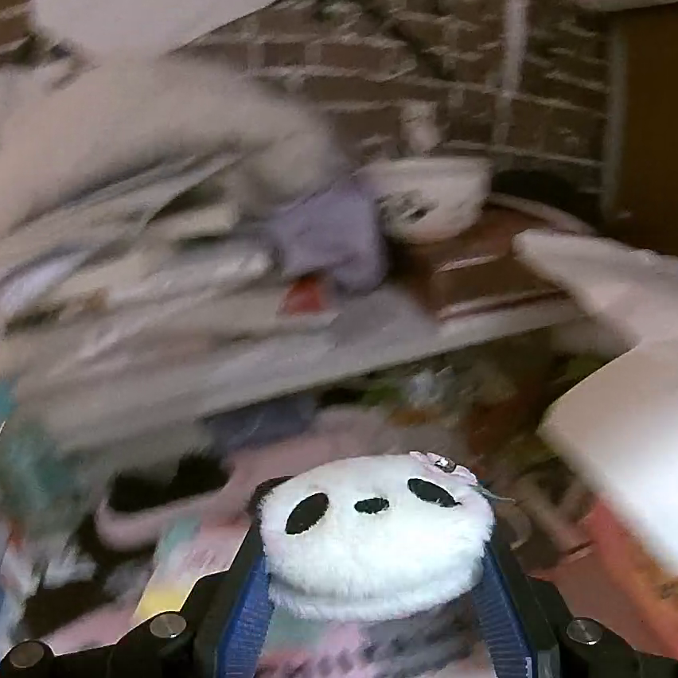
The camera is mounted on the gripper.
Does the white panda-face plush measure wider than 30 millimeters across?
yes
